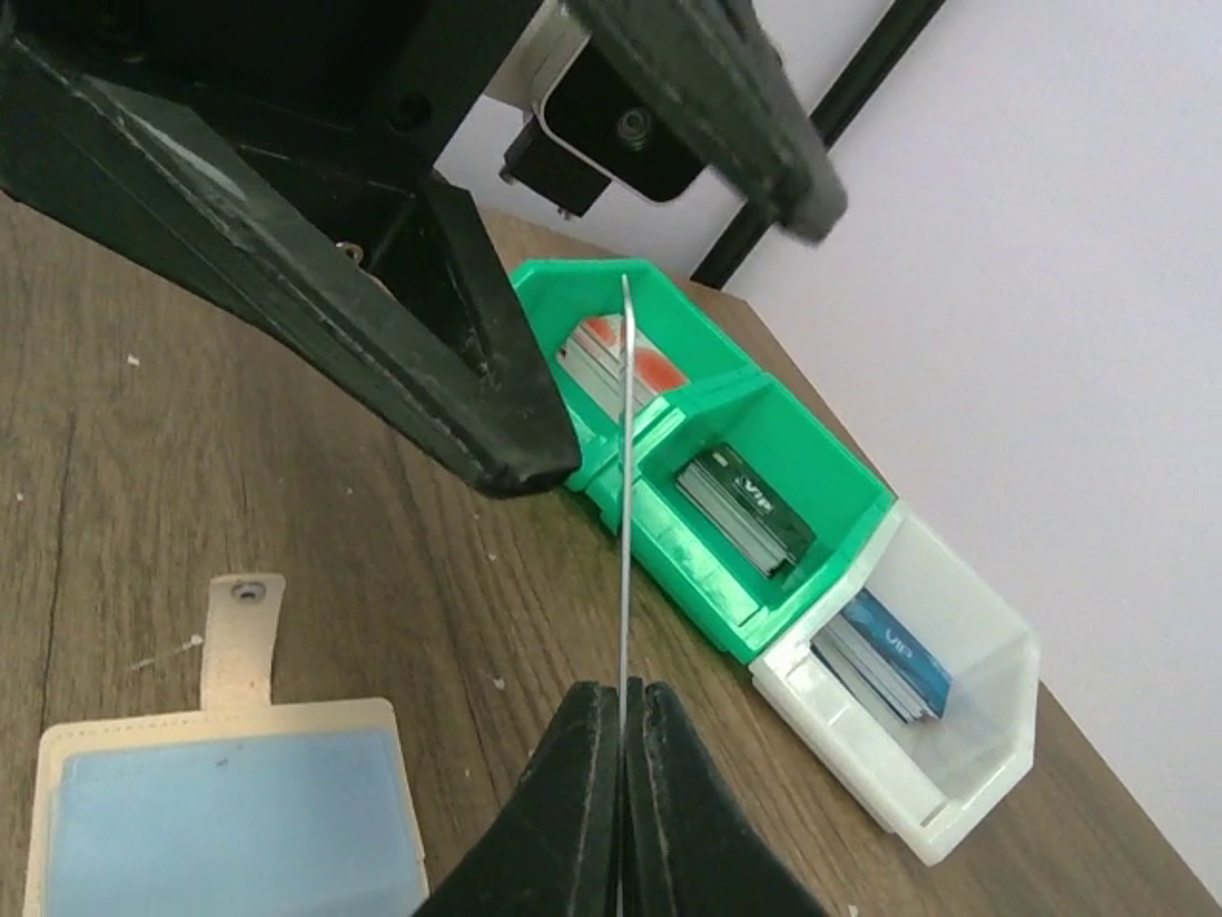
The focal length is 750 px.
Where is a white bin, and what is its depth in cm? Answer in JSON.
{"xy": [995, 658], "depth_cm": 46.0}
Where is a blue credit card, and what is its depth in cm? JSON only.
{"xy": [888, 639], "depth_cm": 47.0}
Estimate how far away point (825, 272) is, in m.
0.81
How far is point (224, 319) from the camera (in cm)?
37.1
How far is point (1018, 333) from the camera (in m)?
0.64
